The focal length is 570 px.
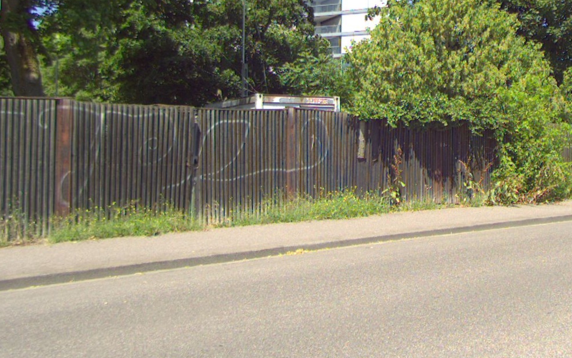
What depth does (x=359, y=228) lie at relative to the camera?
31.2 ft

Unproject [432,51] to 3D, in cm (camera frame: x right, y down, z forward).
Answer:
(438, -364, 1648)

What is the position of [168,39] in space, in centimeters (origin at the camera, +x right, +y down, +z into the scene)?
(-532, -614, 2654)

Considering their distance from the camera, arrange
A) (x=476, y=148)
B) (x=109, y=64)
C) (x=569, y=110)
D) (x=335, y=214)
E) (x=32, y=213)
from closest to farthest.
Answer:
(x=32, y=213) → (x=335, y=214) → (x=476, y=148) → (x=569, y=110) → (x=109, y=64)

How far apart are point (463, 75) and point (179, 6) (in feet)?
62.4

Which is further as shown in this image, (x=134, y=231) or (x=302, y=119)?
(x=302, y=119)

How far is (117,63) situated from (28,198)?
20.5 metres

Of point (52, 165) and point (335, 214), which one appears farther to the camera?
point (335, 214)

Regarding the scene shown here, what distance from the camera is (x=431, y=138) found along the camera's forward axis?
1311 centimetres

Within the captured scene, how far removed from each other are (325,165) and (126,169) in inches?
154

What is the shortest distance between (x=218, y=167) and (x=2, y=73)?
13809mm

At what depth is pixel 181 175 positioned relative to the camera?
10.1 metres

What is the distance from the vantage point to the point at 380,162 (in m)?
12.3

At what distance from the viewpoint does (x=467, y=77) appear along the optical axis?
600 inches

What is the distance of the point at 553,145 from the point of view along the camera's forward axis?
15.3 metres

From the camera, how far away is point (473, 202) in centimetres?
1284

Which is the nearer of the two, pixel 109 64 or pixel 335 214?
pixel 335 214

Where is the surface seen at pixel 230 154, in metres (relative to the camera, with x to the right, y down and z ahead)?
(-0.98, -0.43, 10.56)

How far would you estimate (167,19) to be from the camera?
31346 mm

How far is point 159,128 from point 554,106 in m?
12.3

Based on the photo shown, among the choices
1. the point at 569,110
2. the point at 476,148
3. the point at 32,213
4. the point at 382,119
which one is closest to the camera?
the point at 32,213

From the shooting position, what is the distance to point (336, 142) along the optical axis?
1166cm

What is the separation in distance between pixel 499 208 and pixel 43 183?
27.8 feet
